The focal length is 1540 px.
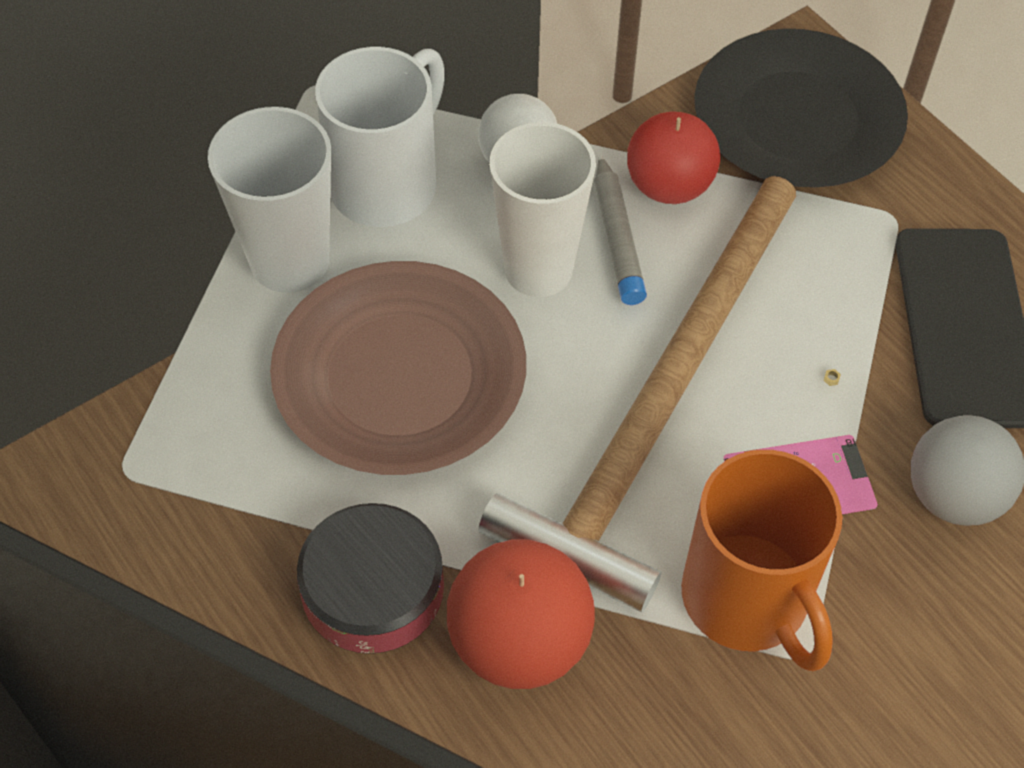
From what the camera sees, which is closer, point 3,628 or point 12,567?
point 12,567

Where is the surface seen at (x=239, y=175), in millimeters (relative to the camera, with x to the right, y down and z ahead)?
(-178, -136, 1007)

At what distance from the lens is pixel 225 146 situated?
981 millimetres

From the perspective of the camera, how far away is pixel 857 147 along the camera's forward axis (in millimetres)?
1106

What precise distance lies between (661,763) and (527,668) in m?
0.100

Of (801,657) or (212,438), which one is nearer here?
(801,657)

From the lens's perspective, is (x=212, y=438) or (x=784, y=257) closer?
(x=212, y=438)

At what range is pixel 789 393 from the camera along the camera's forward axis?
1003mm

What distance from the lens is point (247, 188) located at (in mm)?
1020

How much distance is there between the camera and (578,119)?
2.139 metres

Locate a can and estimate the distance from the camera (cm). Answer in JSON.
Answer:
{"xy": [370, 578], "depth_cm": 89.2}

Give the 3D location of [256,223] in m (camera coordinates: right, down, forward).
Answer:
(-0.160, -0.101, 0.968)

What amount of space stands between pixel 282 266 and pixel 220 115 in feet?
1.480

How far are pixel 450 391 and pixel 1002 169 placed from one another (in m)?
1.340

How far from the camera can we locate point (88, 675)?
57.0cm

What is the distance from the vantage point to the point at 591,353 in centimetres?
101.9

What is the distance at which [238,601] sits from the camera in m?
0.923

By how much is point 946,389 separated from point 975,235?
0.132m
